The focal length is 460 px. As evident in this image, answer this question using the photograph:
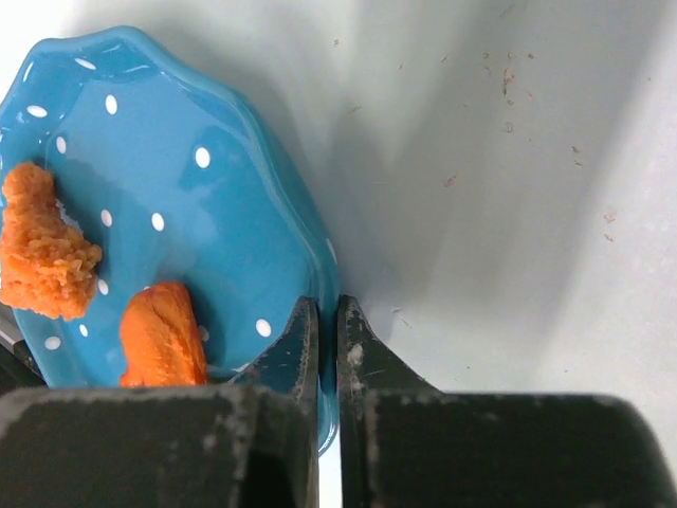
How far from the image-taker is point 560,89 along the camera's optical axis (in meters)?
0.109

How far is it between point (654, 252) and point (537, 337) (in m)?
0.036

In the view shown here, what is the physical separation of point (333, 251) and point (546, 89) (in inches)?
2.86

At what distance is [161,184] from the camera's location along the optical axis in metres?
0.178

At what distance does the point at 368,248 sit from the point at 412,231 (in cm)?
1.6

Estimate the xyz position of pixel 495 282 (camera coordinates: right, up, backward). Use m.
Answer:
(0.044, -0.008, -0.128)

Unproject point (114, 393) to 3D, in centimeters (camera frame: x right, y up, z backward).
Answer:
(-1.7, -1.1, -3.5)

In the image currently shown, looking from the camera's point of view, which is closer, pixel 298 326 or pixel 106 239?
pixel 298 326

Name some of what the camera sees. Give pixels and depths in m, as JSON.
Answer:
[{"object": "blue plate", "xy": [188, 201], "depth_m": 0.173}, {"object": "orange chunk", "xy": [160, 336], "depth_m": 0.165}]

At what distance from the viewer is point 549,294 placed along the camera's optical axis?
0.399 ft

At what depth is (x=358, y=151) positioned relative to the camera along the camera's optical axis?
139 mm

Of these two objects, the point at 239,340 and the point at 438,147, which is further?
the point at 239,340

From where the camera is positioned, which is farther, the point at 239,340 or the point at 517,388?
the point at 239,340

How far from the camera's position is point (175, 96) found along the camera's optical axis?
162 millimetres

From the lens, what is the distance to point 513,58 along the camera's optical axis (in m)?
0.112

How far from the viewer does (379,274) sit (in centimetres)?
14.6

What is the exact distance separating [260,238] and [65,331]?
14.7 cm

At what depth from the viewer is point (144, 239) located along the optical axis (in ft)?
0.629
